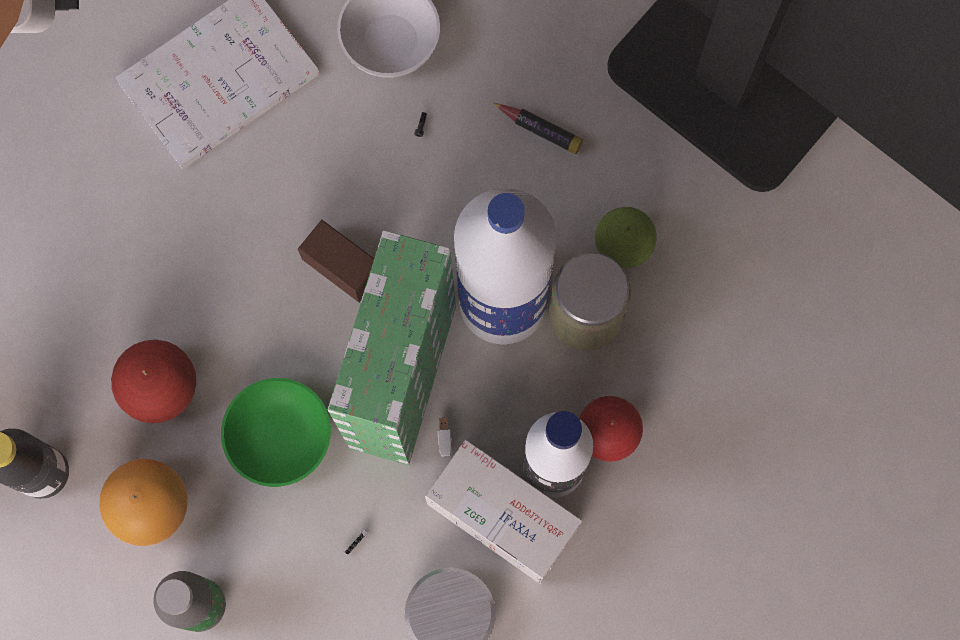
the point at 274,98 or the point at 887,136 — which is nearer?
the point at 887,136

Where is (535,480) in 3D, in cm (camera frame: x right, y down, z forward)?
(5.1, 14.9, 151.3)

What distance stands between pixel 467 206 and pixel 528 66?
33.0 cm

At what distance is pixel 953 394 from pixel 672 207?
331 millimetres

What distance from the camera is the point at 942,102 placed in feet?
4.599

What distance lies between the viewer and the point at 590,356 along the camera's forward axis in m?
1.612

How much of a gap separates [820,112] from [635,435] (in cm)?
39.3

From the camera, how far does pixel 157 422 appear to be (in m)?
1.565

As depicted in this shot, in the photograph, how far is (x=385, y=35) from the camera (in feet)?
5.528

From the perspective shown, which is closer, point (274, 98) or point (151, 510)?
point (151, 510)

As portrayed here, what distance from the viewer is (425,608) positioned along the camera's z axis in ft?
4.997

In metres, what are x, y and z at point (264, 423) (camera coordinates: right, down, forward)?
(-0.210, 0.101, 1.595)

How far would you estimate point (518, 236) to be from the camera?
1346 millimetres

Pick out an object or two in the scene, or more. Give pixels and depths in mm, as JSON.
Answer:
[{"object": "bowl", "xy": [275, 432], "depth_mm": 1593}, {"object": "plug", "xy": [444, 438], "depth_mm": 1581}]

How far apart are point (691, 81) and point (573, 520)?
0.475m

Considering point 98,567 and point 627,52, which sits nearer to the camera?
point 98,567

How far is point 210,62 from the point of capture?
1.669 m

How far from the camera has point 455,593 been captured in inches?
60.07
